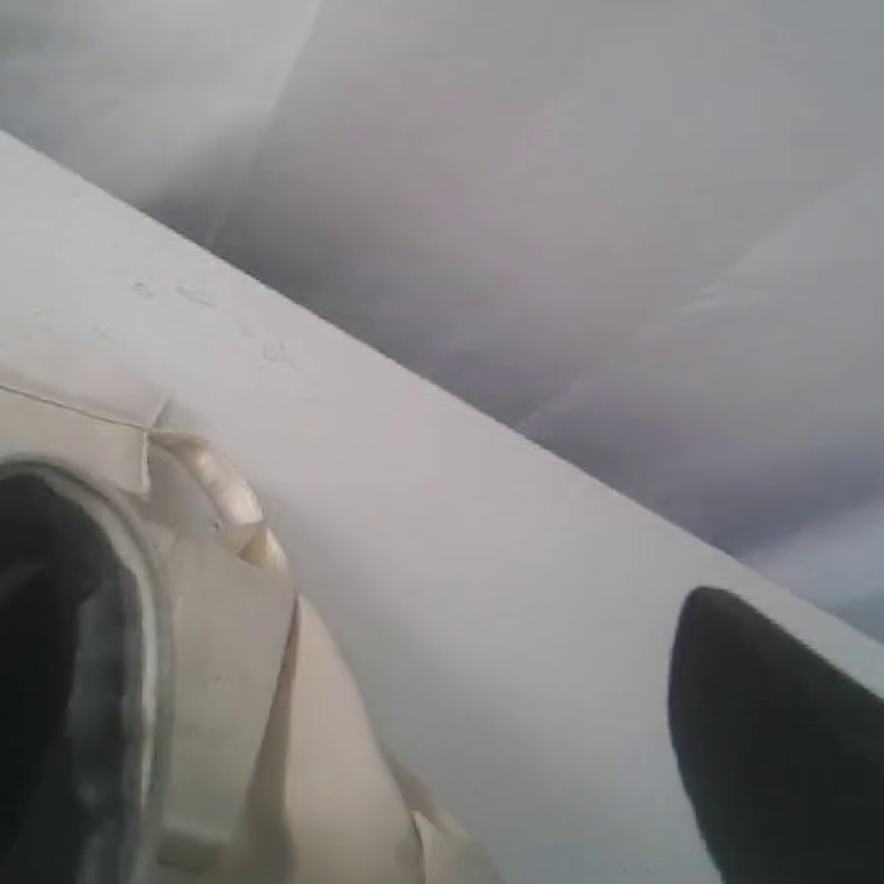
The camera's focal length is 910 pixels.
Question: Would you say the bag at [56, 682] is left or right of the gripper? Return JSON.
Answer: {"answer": "left"}

